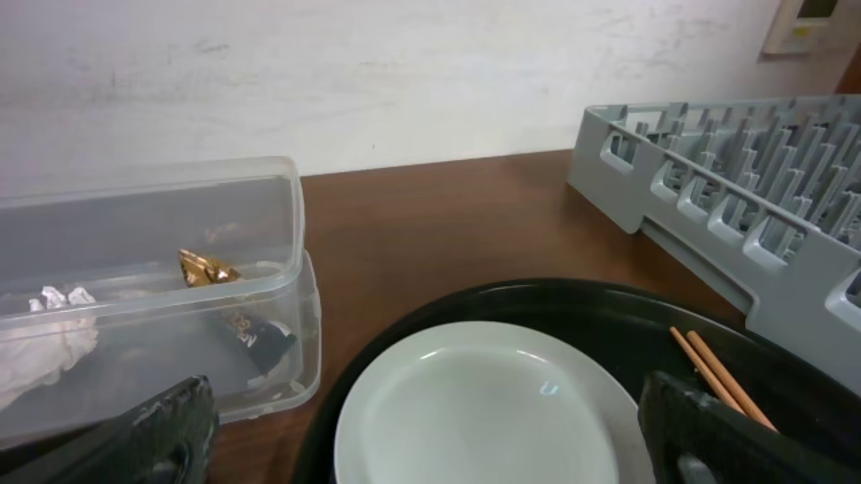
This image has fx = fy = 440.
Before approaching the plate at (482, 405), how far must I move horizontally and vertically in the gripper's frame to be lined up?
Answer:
Right by 35 millimeters, down by 156 millimeters
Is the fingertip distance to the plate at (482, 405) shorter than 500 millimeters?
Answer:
Yep
